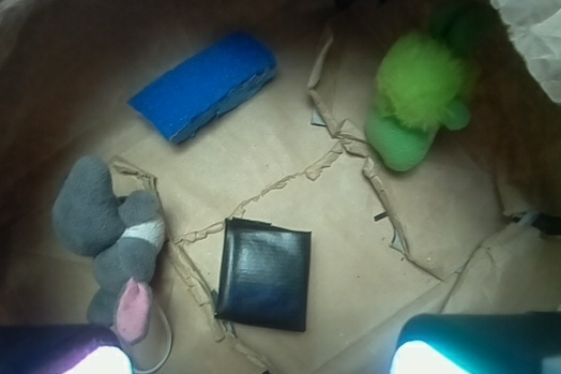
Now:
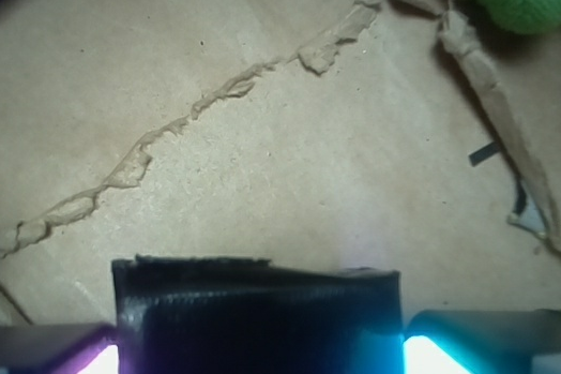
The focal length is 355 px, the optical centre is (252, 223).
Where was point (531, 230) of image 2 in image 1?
[399, 250]
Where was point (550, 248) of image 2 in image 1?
[407, 258]
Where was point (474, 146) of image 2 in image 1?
[376, 213]
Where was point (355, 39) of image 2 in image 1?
[329, 165]
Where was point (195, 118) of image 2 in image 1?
[262, 196]
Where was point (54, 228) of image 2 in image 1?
[208, 234]
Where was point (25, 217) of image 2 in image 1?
[197, 229]
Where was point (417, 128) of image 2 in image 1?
[352, 204]
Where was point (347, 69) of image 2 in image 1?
[325, 178]
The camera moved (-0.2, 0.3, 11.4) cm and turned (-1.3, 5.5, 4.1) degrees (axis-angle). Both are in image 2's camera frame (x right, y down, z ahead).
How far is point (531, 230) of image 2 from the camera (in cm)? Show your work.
Match in image 1: (399, 250)
Lens distortion: too large to triangulate
Depth ≈ 7.3 cm
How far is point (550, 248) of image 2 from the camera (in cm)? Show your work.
Match in image 1: (407, 258)
Lens distortion: too large to triangulate
Depth ≈ 7.3 cm
